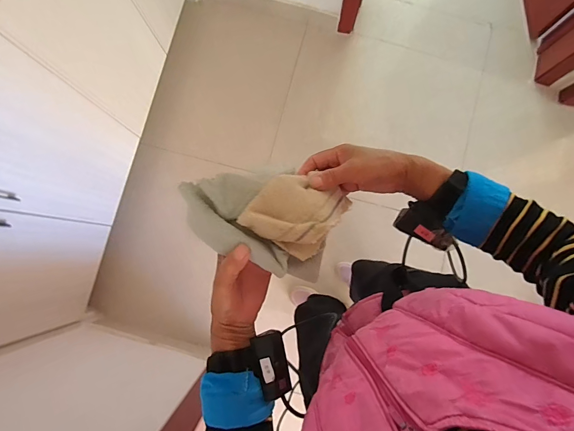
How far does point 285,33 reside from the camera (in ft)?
4.894

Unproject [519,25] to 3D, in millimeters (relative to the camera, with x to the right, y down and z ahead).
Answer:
(1037, -845, 1480)

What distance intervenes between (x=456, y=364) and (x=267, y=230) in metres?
0.210

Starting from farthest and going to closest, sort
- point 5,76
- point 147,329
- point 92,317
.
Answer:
point 147,329
point 92,317
point 5,76

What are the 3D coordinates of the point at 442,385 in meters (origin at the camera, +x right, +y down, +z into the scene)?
(0.102, 0.110, 0.219)

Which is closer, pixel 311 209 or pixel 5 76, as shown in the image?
pixel 311 209

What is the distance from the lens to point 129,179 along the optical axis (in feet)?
4.279

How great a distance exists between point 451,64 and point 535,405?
1.553m

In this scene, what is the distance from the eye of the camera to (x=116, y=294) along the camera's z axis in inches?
52.08

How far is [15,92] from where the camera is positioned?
0.755 meters

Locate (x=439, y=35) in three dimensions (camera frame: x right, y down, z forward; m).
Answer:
(0.650, -0.769, 1.425)

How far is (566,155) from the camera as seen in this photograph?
151.7cm

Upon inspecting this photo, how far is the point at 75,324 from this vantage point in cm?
117.5

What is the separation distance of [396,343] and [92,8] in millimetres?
1059

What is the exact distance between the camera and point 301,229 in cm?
36.3

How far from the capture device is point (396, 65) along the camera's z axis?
4.934 feet

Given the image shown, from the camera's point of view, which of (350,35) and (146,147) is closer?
(146,147)

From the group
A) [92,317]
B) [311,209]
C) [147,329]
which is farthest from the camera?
[147,329]

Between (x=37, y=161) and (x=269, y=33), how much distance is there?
105.8cm

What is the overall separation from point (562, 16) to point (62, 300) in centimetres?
208.8

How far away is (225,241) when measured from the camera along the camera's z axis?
1.229ft

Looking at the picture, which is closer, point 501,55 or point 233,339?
point 233,339

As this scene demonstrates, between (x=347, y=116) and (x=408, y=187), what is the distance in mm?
1264
